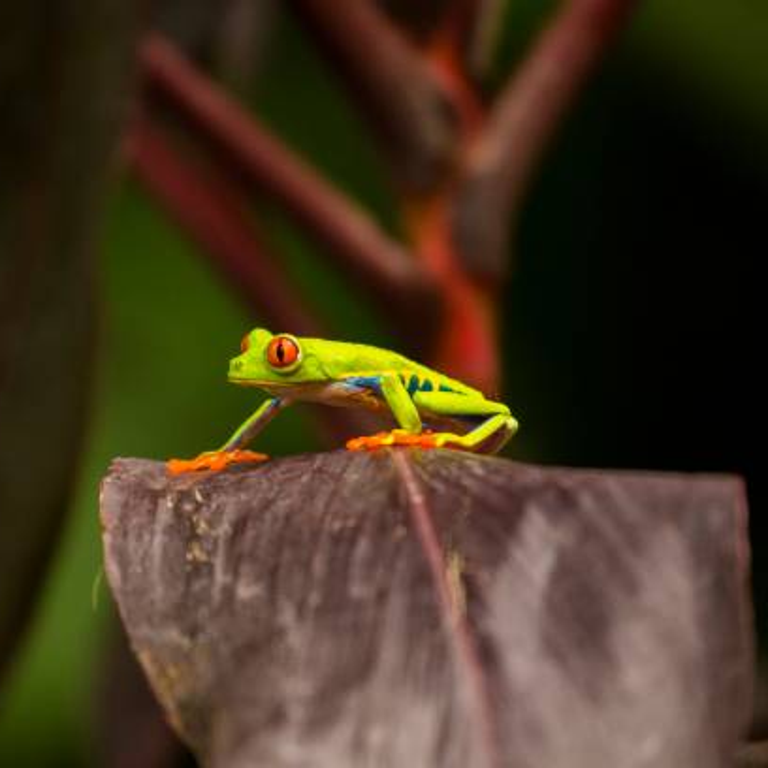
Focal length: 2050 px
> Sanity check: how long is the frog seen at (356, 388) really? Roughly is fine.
Approximately 5 cm.
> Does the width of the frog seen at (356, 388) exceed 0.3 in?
Yes
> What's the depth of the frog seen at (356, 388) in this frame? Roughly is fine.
Somewhere near 37 cm.
